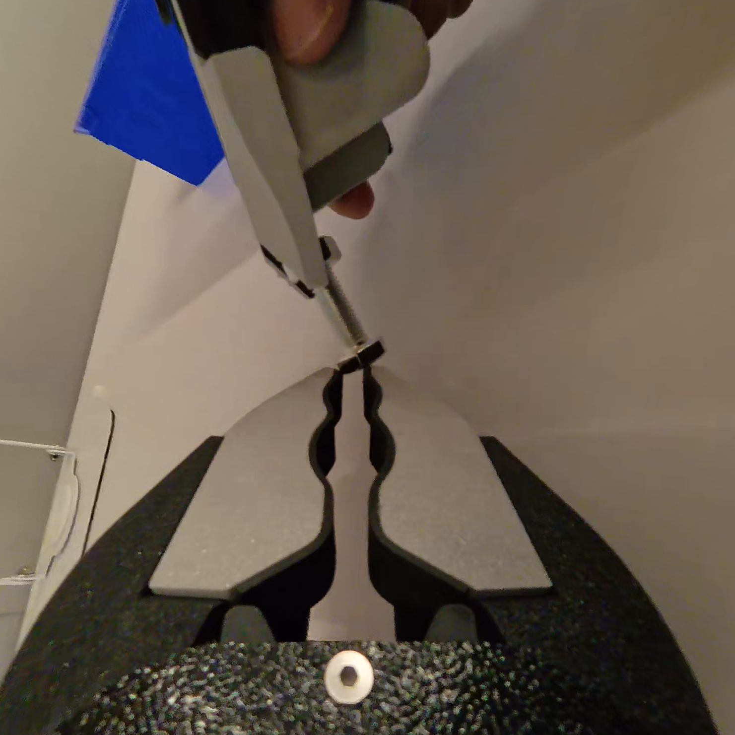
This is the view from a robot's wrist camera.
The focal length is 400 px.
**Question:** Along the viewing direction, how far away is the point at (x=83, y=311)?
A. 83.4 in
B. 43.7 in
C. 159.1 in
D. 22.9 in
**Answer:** D. 22.9 in

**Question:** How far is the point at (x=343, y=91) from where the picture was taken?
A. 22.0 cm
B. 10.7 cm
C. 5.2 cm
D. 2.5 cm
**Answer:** B. 10.7 cm

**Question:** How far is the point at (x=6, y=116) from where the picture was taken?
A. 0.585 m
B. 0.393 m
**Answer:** A. 0.585 m

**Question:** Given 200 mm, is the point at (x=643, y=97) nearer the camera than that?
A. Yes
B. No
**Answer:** A. Yes

